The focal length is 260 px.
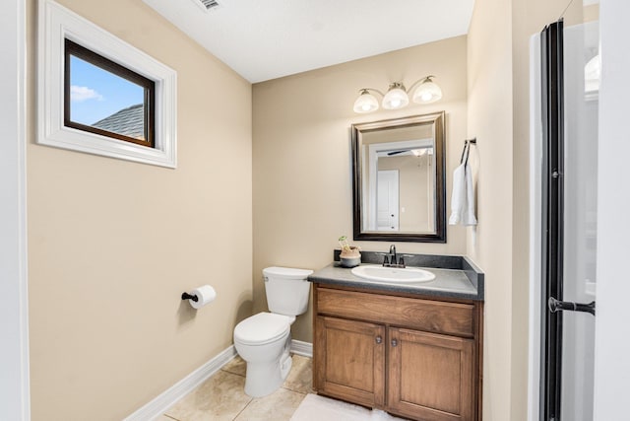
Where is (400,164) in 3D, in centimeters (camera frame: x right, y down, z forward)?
(68, -37, 208)

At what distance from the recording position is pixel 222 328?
2178 mm

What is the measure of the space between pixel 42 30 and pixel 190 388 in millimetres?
2197

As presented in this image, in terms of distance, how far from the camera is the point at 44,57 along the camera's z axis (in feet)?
3.76

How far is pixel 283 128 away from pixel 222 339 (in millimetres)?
1908

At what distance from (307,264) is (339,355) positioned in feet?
2.62

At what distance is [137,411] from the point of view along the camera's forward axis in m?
1.54

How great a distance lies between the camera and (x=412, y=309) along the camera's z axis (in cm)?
154

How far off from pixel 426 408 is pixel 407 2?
95.2 inches

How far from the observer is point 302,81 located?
93.4 inches

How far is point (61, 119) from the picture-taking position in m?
1.22

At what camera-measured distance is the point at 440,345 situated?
4.88 ft

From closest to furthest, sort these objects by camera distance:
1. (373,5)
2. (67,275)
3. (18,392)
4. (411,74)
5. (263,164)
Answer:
1. (18,392)
2. (67,275)
3. (373,5)
4. (411,74)
5. (263,164)

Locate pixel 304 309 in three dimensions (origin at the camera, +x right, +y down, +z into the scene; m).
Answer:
(-0.09, 0.84, 2.23)

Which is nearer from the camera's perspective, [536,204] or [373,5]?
[536,204]

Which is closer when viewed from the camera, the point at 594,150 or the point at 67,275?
the point at 594,150

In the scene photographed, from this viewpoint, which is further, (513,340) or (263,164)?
(263,164)

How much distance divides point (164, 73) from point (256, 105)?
3.12ft

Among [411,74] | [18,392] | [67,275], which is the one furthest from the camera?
[411,74]

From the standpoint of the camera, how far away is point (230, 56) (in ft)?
6.97

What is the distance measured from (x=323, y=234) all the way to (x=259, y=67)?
1.55 metres

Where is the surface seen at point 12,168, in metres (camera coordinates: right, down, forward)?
(-0.43, -0.06, 0.37)

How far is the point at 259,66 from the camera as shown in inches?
89.2
